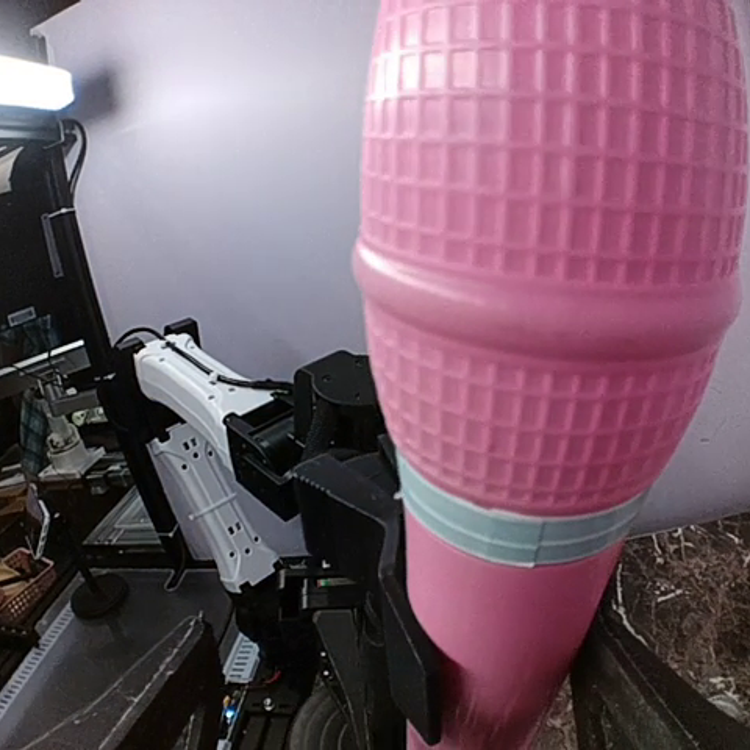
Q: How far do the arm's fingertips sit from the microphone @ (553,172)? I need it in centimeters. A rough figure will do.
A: about 9 centimeters
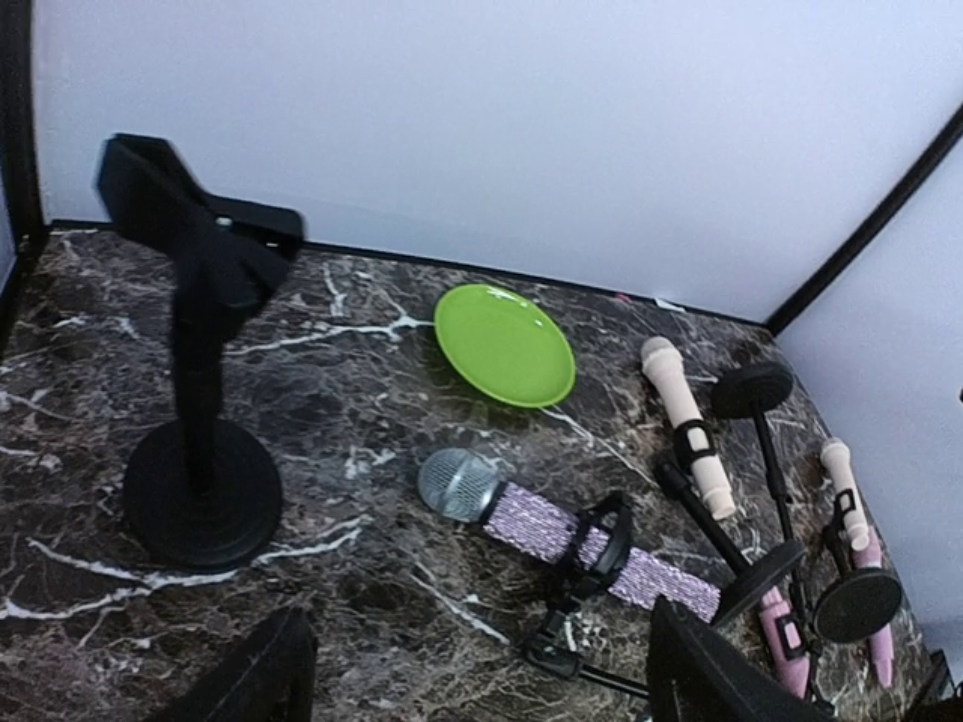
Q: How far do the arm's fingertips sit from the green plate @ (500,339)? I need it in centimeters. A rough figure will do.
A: about 43 centimeters
